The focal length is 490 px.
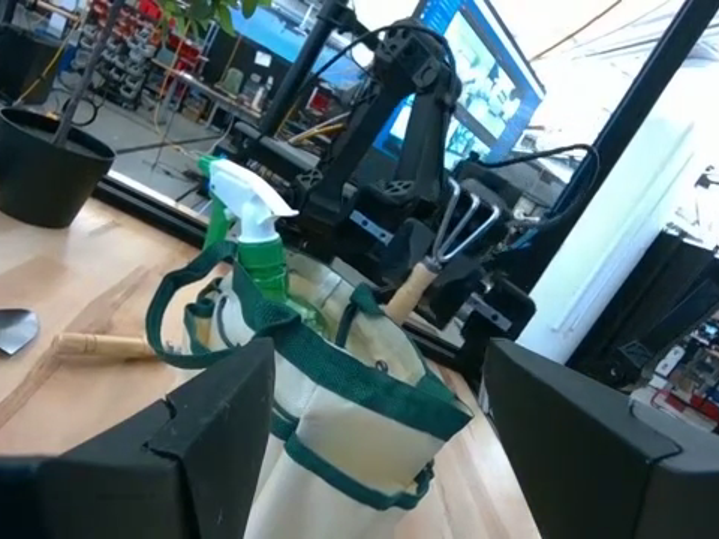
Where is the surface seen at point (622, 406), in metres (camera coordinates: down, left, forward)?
(0.021, -0.039, 0.074)

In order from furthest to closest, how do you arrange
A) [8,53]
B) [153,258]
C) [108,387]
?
[8,53]
[153,258]
[108,387]

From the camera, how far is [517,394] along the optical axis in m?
0.092

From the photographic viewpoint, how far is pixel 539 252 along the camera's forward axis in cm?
73.0

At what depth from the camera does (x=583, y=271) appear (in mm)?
3740

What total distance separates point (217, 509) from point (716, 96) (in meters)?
4.479

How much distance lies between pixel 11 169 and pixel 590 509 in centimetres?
56.3

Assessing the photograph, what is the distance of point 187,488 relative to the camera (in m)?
0.058

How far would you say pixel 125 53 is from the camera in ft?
12.993

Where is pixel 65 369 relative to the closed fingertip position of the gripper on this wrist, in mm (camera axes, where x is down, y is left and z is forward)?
(51, 216, 225)

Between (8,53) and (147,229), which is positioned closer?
(147,229)

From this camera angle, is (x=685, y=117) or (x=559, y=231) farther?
(x=685, y=117)

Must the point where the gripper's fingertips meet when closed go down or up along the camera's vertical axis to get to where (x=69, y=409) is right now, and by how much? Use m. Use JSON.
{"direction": "down", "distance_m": 0.070}

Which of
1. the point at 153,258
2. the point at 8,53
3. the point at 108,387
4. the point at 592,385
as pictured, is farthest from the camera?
the point at 8,53

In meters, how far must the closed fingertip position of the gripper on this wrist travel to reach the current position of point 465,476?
0.403

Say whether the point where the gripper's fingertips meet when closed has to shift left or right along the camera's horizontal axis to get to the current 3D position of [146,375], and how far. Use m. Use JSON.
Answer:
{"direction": "left", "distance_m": 0.175}

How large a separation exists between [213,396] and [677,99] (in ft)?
14.646

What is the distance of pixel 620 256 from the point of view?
367.6 cm

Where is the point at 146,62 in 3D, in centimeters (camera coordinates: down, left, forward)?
(-176.5, 181.9, 403.4)

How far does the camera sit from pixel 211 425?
0.216 feet

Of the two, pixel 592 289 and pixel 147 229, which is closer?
pixel 147 229

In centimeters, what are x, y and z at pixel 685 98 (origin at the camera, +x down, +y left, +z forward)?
(-125.2, -237.1, 362.2)

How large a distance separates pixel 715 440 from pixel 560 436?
0.020 m

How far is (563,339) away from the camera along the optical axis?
3788 mm

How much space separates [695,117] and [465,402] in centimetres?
386.9

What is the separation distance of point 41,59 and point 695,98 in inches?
181.49

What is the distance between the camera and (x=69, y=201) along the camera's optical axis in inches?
19.70
